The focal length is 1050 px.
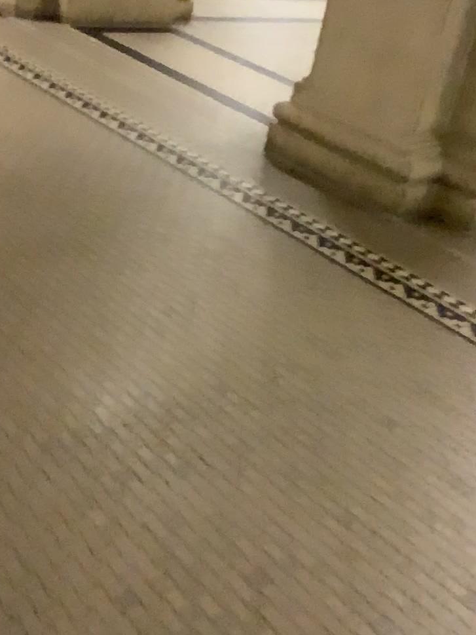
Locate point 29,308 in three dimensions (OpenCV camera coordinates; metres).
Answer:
(-0.51, -0.02, 2.57)

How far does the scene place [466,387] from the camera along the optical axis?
268cm

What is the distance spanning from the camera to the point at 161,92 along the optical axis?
4608 millimetres

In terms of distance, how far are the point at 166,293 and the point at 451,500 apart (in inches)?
38.5

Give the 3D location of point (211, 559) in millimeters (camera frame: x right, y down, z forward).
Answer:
(-49, 432, 1897)

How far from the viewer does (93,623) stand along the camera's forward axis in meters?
1.70

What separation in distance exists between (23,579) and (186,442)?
55 centimetres

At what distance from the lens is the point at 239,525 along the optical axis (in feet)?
6.57

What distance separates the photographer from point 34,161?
3.52 m

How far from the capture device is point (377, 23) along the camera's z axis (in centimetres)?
369

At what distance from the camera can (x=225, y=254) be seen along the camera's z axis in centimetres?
313

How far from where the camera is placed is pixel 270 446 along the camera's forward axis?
2.27 metres

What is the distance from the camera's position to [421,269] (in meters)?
3.32

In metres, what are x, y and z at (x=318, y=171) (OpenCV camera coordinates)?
(0.30, -0.55, 3.89)
